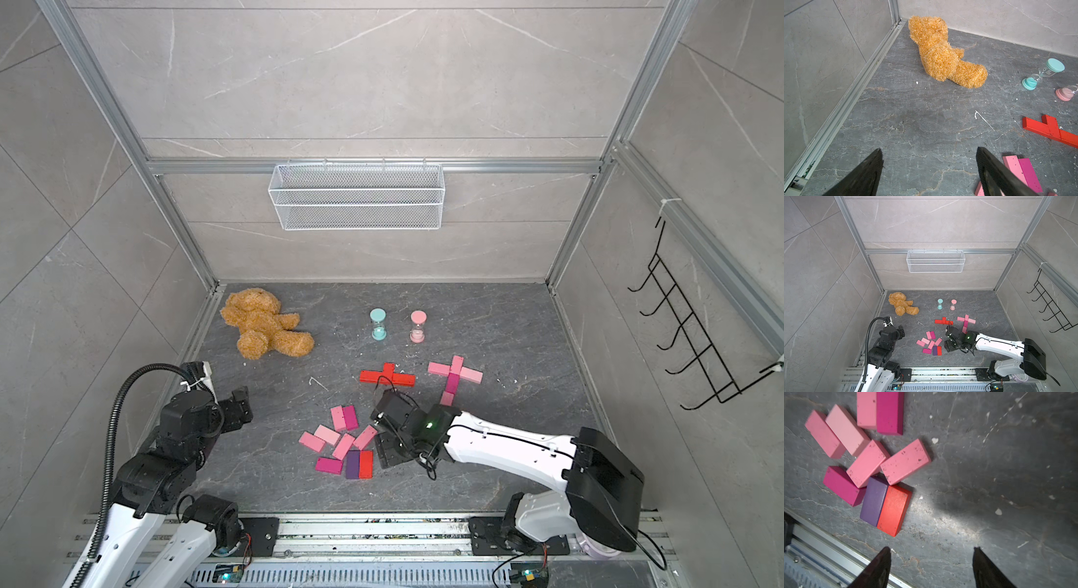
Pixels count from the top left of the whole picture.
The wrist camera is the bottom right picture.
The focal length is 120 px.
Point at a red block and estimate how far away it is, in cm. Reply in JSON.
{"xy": [893, 510], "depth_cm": 15.7}
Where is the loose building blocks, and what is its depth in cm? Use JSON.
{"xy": [869, 462], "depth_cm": 15.6}
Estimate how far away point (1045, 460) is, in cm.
12.9
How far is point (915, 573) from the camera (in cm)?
17.8
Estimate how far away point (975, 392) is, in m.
0.14
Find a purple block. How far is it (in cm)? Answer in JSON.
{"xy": [875, 500], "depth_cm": 16.1}
